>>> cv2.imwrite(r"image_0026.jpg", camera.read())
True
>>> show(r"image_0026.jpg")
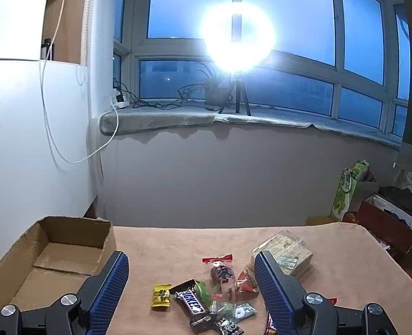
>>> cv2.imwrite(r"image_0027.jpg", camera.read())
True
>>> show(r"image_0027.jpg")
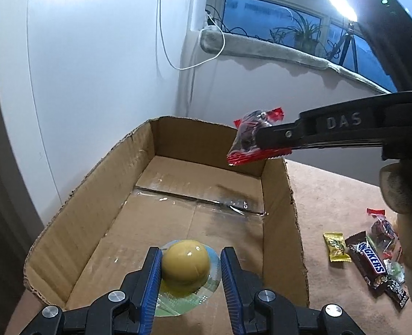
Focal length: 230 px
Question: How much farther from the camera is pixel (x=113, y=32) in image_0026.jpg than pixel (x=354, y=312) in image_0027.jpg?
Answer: 73.4 cm

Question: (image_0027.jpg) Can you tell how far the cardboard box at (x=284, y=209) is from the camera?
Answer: 19.3 cm

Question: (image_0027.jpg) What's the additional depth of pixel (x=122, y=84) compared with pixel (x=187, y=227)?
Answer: 9.4 cm

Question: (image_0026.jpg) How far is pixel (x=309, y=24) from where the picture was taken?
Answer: 141.4 cm

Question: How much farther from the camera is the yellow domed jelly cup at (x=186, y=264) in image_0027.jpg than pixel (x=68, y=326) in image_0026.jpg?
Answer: 5.0 cm

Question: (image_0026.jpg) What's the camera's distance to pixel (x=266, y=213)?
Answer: 96.6 cm

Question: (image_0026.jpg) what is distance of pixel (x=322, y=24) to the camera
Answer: 141.3 cm

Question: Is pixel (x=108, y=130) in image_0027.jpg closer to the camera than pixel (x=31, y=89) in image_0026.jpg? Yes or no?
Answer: yes

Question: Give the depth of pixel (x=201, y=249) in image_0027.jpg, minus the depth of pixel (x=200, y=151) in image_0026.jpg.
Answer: -73.3 cm

